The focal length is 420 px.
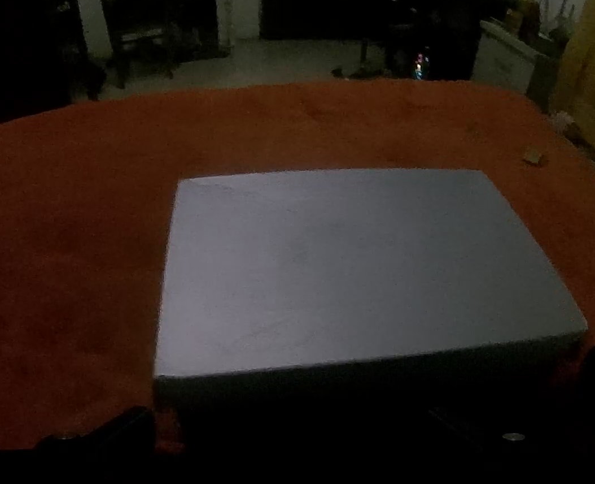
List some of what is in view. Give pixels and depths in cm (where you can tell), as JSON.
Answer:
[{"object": "orange blanket", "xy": [12, 270], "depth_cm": 47.3}, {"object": "flat grey-white box", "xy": [362, 270]}]

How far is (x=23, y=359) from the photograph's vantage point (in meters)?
0.373

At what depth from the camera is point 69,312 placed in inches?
16.86

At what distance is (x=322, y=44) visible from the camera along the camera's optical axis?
3422 millimetres

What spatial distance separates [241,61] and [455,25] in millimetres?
1935

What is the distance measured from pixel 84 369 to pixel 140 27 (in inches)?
122.92

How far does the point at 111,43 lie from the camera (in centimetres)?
275.9

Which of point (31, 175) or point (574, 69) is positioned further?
point (574, 69)

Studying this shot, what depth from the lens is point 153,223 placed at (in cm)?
55.6

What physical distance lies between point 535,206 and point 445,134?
25.4 cm

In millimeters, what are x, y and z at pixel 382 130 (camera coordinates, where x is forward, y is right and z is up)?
(812, 167, 226)

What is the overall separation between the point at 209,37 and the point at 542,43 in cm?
271.3

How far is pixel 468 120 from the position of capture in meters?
0.893

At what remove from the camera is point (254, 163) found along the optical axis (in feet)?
2.252

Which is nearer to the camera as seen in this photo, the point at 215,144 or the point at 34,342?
the point at 34,342

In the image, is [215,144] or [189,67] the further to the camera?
[189,67]

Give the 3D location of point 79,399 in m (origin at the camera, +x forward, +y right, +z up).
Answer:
(0.343, -0.209, -0.143)

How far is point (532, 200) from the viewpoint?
667 millimetres
